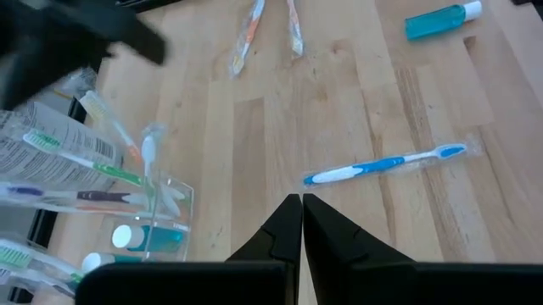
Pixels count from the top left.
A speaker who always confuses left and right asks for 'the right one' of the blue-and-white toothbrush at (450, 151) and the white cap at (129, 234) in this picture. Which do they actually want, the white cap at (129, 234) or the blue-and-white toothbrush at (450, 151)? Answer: the white cap
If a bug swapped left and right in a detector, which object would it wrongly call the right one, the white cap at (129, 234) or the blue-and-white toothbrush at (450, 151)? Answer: the white cap
